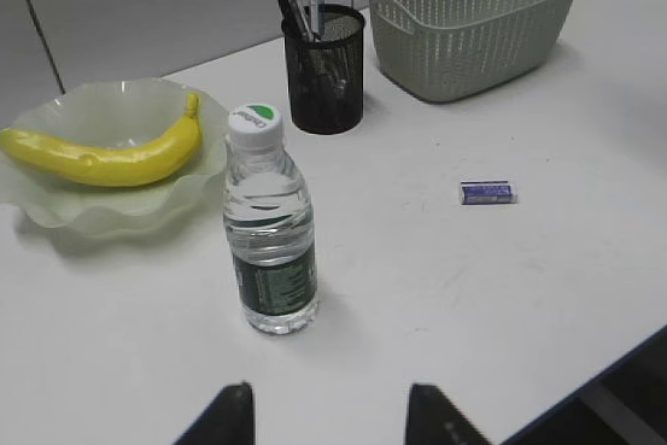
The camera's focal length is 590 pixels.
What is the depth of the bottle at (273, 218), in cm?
37.3
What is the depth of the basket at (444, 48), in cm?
63.1
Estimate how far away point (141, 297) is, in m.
0.469
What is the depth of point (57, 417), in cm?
39.8
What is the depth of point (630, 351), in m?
0.415
